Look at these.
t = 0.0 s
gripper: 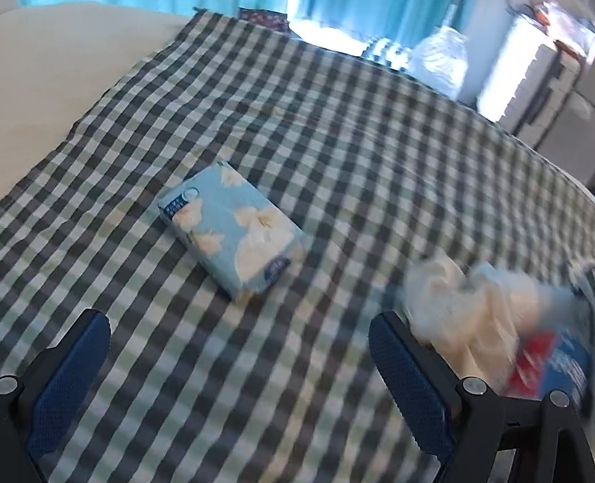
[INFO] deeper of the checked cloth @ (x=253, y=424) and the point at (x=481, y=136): point at (x=481, y=136)
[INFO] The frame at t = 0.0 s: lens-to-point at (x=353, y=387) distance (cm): 17.4
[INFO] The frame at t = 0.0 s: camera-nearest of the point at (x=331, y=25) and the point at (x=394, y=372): point at (x=394, y=372)
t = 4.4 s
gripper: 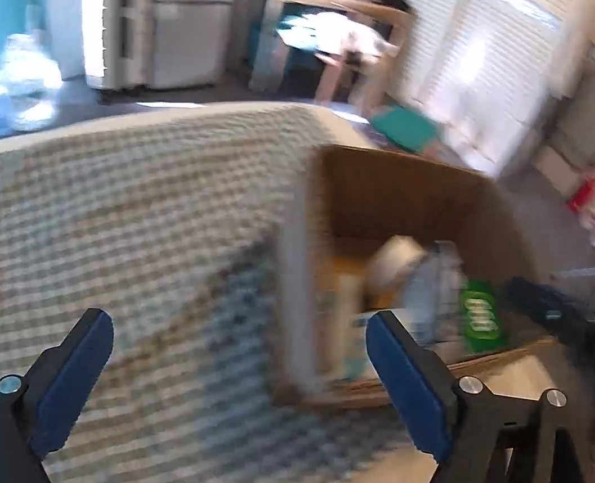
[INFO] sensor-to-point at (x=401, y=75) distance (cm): 225.5
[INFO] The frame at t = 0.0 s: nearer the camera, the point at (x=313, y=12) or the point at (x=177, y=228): point at (x=177, y=228)
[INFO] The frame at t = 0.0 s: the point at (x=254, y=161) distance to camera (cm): 22.9
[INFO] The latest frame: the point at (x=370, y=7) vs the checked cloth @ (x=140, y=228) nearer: checked cloth @ (x=140, y=228)
